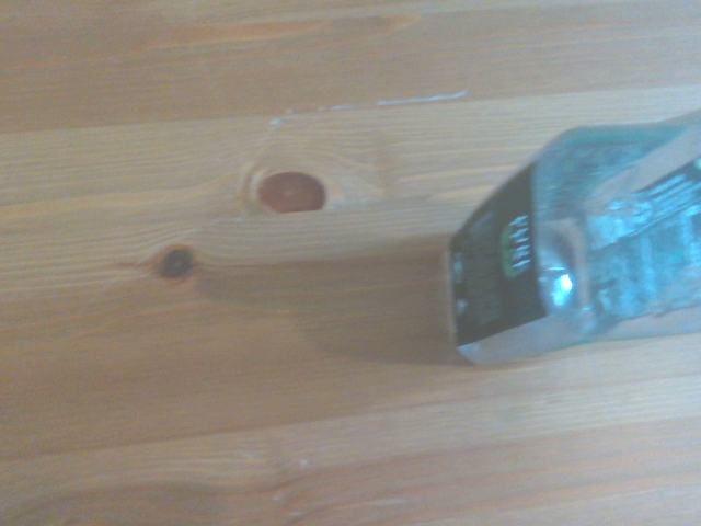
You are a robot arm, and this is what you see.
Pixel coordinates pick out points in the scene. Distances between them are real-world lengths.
### I want to know how far point <331, 393> is from point <175, 38>.
17.6 centimeters

### What is the distance between the camera and point <331, 393>?
28.1 centimeters

### From where this photo was taken, how far away is point <180, 344>?
28.0 centimeters

### Need depth of point <374, 145> from the camera.
30.6 centimeters

### does point <450, 218> sit further than 60 centimeters away from the lens
Yes or no?
no

